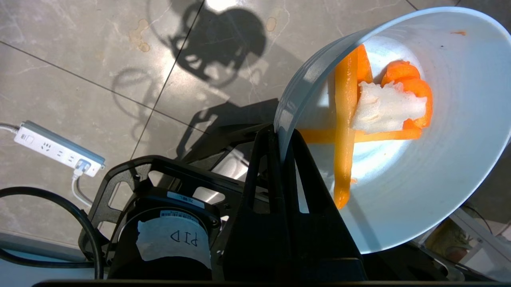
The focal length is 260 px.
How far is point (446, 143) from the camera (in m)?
0.122
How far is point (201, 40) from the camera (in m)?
0.663
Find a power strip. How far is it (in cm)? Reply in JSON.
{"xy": [34, 136], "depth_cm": 68.3}
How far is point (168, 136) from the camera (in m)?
0.777
